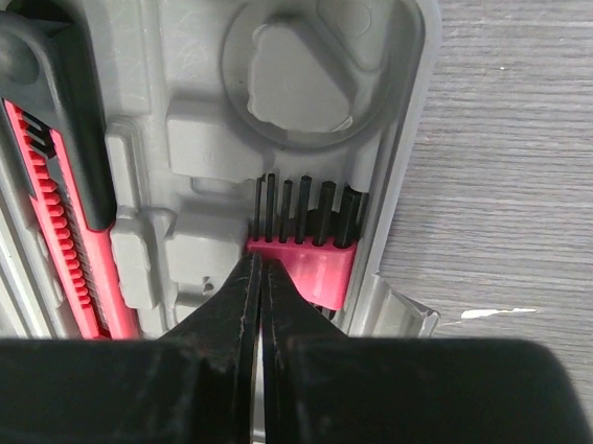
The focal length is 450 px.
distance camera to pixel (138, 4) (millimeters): 108
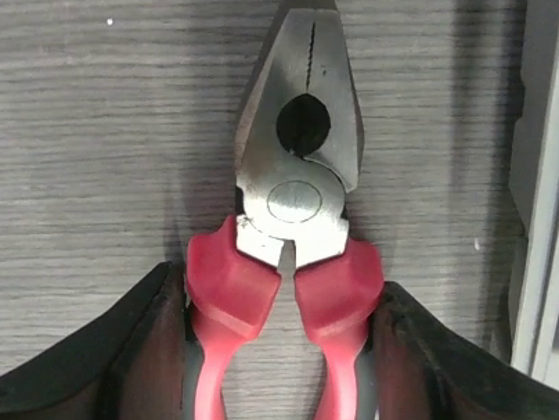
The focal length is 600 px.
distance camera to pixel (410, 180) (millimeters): 135
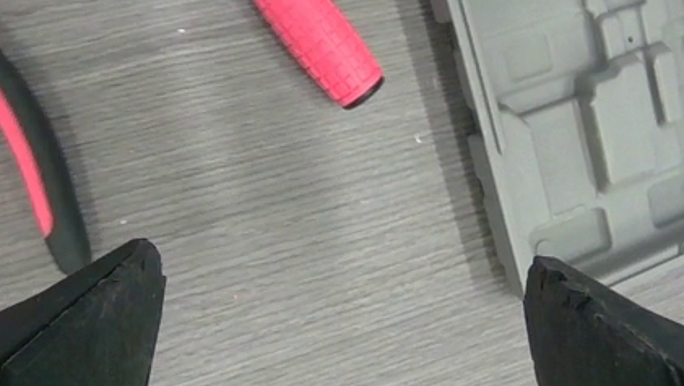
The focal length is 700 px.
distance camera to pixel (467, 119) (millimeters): 280
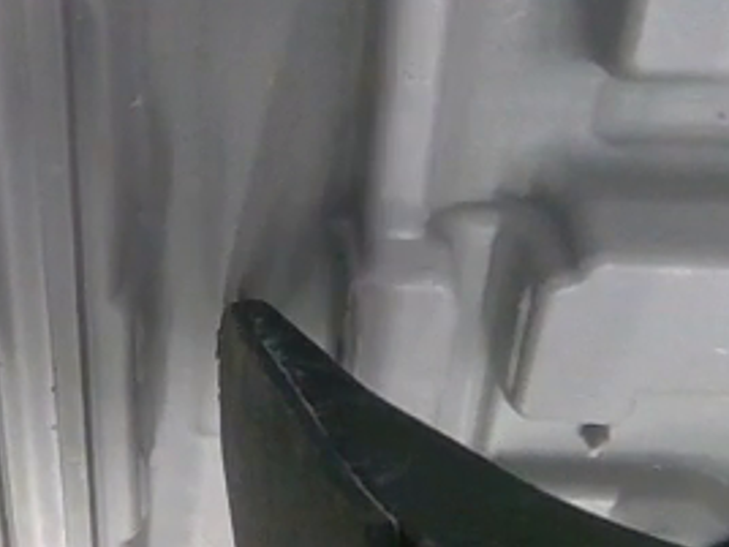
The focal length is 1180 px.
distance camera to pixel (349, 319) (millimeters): 140
